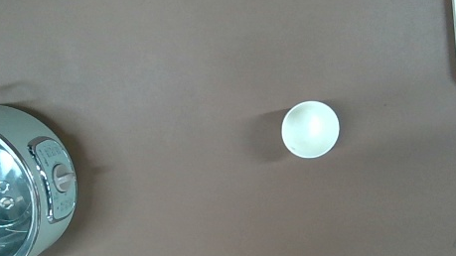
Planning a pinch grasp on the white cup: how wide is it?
Somewhere near 8.1 cm.
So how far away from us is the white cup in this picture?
56.4 cm or so.
